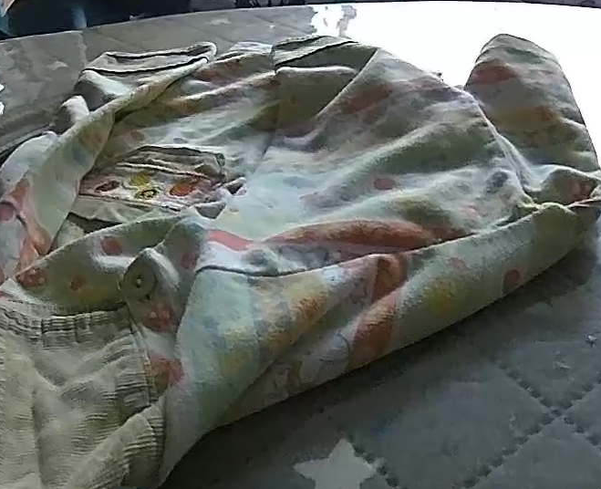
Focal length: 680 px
**Question:** Does this frame include the jacket? (yes/no)
**Answer:** yes

